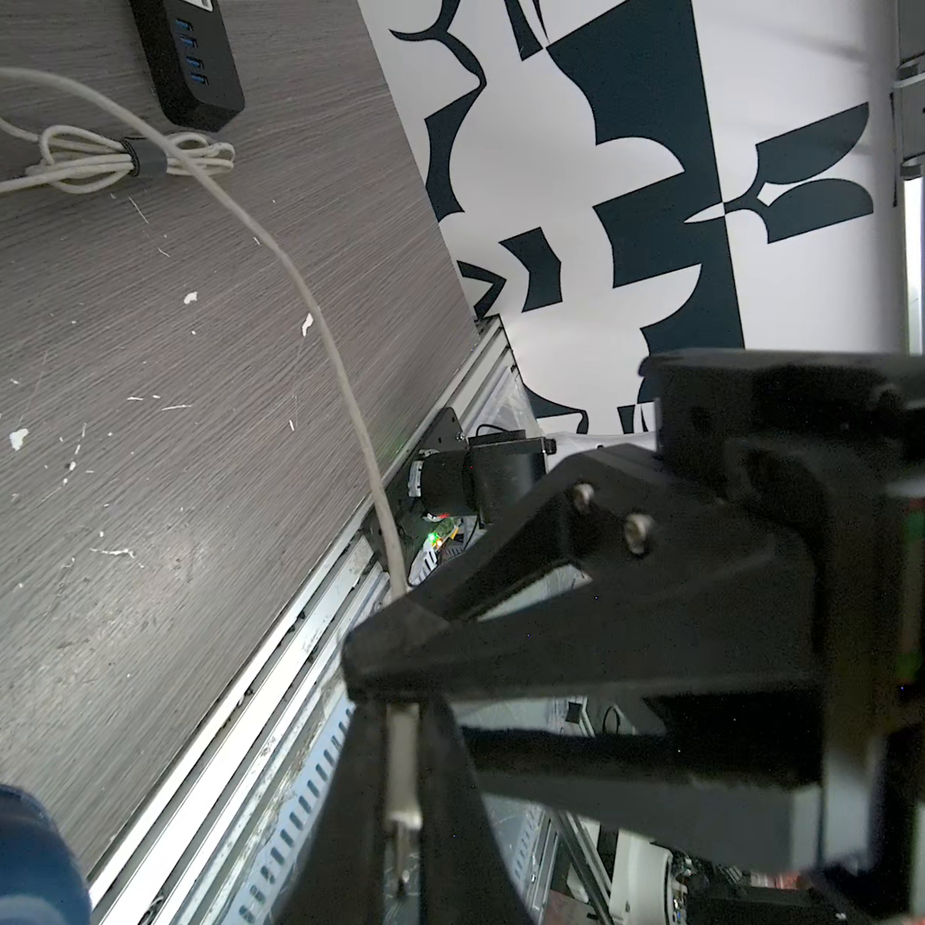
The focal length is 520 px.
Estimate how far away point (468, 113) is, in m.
0.627
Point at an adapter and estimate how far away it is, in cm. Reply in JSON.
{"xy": [196, 85], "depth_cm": 34.0}
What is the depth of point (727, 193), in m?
0.562
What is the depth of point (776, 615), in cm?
8.1
